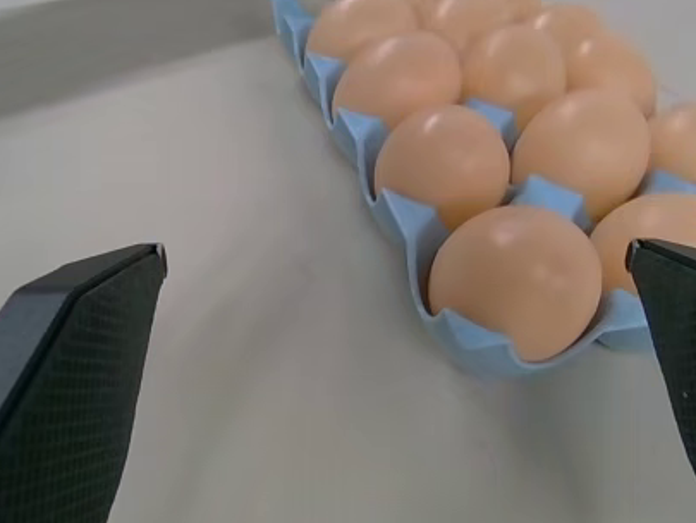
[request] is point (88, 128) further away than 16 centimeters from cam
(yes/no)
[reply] Yes
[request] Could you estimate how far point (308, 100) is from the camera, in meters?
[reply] About 0.304 meters
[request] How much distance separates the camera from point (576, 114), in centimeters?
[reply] About 21.3 centimeters
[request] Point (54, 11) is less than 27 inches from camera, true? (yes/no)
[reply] Yes
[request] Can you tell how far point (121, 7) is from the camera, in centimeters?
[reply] About 36.3 centimeters
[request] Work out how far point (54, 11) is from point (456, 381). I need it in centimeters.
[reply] About 29.2 centimeters
